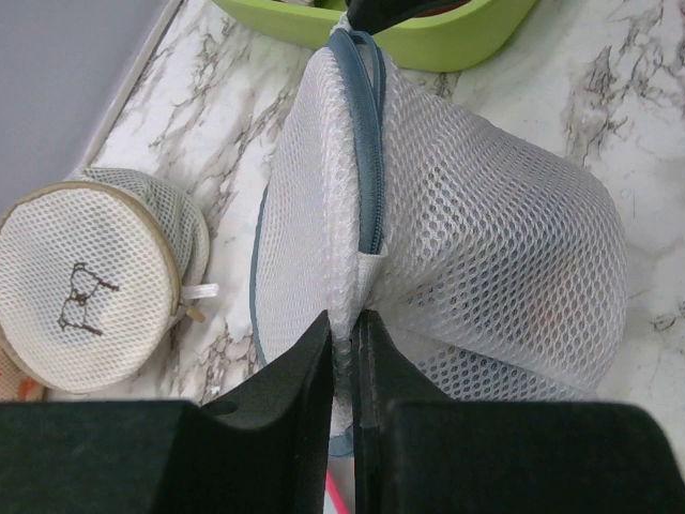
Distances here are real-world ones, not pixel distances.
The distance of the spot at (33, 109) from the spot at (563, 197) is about 0.57 metres.
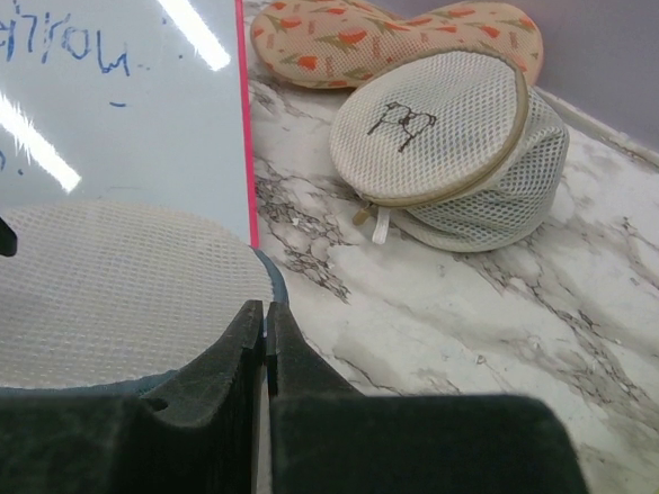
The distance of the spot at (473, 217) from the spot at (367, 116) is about 0.12 metres.
